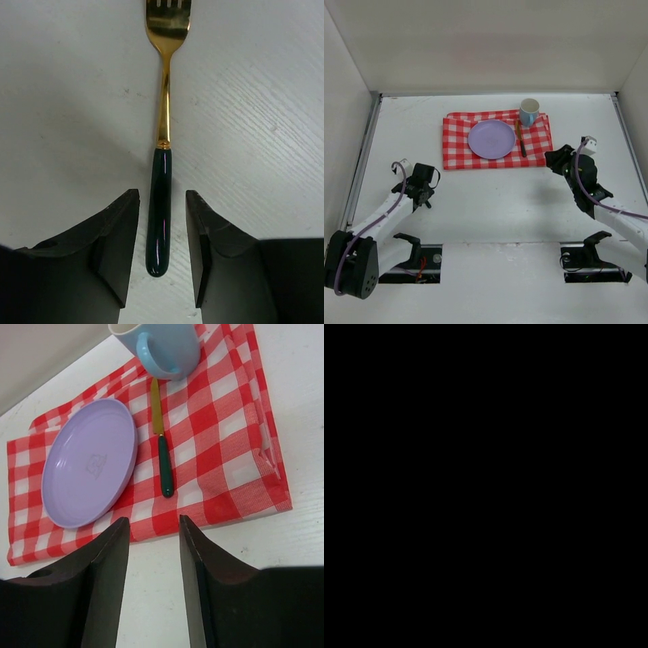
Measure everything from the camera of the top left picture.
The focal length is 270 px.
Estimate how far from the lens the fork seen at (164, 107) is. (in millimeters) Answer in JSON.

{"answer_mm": 151}

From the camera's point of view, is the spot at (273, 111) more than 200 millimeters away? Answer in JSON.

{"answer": false}

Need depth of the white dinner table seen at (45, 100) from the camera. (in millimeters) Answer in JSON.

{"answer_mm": 151}

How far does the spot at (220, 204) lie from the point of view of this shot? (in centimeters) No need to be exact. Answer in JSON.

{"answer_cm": 17}

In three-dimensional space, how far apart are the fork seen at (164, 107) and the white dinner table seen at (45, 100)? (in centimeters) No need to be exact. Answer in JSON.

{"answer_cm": 7}

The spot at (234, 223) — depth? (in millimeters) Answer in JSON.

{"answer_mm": 172}

